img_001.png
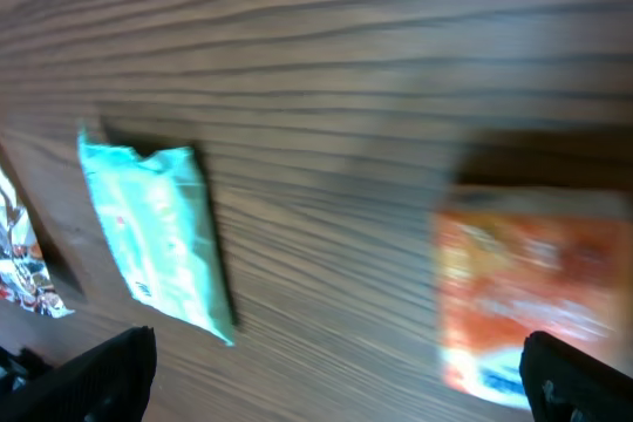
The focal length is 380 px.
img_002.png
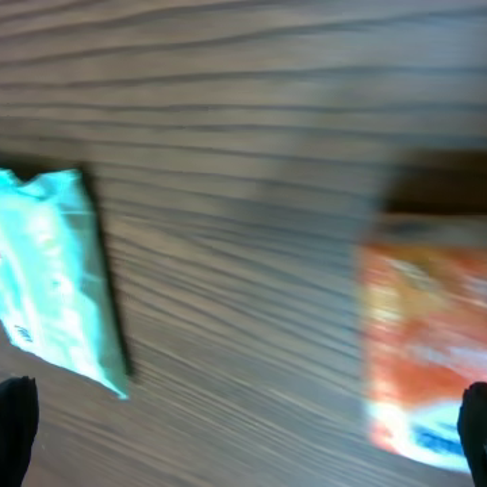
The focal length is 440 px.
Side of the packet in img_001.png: right.
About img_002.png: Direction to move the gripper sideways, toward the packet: right.
